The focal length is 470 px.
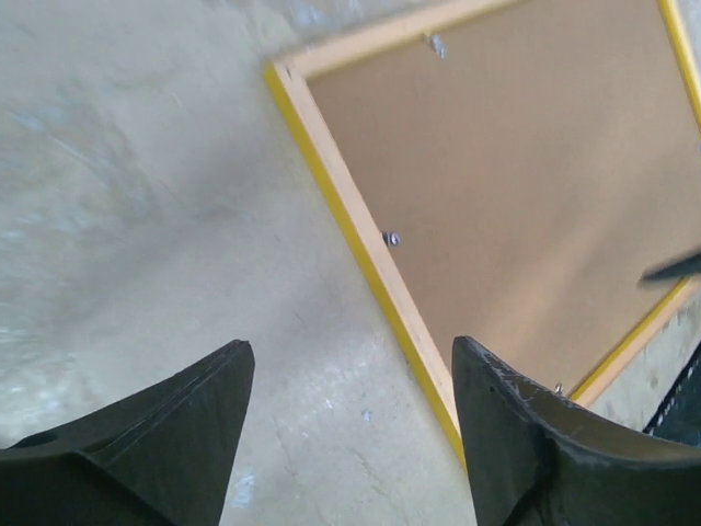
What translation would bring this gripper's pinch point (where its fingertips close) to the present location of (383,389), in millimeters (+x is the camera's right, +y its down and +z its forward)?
(22, 59, 168)

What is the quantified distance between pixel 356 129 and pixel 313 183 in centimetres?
4.8

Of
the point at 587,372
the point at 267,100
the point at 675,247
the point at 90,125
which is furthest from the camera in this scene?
the point at 675,247

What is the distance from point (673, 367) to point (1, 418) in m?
0.548

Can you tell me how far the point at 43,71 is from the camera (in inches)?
9.55

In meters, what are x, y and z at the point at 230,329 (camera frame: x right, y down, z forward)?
(-0.069, 0.038, 0.276)

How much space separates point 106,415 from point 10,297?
189 millimetres

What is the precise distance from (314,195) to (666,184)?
0.383 m

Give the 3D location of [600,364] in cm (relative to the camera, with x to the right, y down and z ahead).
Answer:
(22.6, 9.1, 40.9)

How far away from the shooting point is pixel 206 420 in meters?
0.104

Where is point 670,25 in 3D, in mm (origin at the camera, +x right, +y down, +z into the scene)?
(338, -250, 475)

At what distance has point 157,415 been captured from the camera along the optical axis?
8.6cm

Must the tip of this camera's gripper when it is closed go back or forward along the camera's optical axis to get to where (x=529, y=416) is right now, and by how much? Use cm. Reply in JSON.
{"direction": "back", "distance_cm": 6.7}

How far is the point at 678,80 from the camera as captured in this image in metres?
0.478

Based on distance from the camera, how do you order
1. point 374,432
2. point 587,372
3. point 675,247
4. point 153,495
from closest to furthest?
point 153,495, point 374,432, point 587,372, point 675,247

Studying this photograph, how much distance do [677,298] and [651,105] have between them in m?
0.198

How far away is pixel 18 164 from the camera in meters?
0.237

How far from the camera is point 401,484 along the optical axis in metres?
0.319

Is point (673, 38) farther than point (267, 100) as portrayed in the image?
Yes

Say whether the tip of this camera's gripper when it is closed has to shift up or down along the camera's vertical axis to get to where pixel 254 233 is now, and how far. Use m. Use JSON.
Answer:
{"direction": "up", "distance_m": 0.044}

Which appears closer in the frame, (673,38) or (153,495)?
(153,495)

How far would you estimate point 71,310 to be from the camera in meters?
0.244

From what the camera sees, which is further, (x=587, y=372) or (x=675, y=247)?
(x=675, y=247)

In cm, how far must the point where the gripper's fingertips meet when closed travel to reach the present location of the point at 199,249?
15.3

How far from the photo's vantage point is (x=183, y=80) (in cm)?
27.1

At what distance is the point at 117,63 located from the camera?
257 millimetres

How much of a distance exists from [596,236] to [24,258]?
41.9cm
